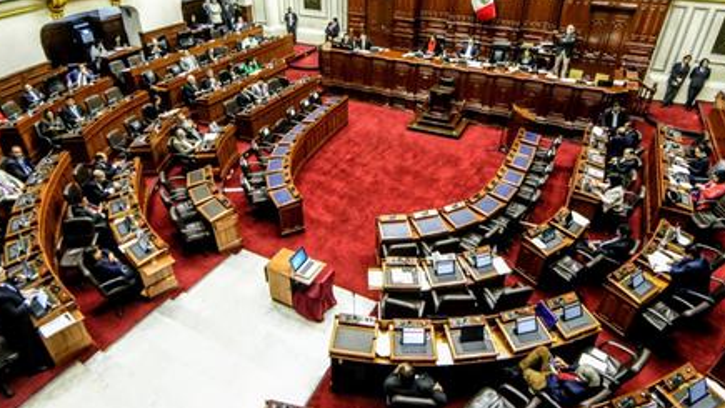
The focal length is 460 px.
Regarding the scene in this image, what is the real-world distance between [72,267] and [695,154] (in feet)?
41.9

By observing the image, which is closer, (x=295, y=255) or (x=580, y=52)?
(x=295, y=255)

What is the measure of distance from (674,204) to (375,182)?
229 inches

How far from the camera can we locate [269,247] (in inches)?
350

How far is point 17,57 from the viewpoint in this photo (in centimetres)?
1170

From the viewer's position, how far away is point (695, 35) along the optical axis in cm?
1382

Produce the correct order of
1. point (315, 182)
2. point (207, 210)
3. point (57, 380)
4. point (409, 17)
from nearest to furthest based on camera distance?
1. point (57, 380)
2. point (207, 210)
3. point (315, 182)
4. point (409, 17)

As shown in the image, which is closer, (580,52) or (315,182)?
(315,182)

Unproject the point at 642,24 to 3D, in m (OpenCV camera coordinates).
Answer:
(8.35, -5.44, 13.74)

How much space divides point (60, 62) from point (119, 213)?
1055cm

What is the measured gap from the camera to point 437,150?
12.3 meters

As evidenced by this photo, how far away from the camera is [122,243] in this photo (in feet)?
24.4

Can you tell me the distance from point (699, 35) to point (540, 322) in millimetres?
12719

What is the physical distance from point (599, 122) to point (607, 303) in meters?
6.40

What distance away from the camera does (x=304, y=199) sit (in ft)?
33.9

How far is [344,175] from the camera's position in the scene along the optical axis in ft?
36.5

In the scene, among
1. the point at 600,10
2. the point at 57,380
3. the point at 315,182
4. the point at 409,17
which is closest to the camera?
the point at 57,380

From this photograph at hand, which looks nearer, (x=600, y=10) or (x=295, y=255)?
(x=295, y=255)

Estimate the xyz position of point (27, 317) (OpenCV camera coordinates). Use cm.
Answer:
(-423, 140, 582)

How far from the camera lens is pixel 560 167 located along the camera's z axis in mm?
11595

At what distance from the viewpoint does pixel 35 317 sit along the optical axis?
19.9ft

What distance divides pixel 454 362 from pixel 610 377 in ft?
6.02

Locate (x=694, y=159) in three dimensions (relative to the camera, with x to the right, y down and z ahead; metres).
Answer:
(7.18, -1.03, 10.30)
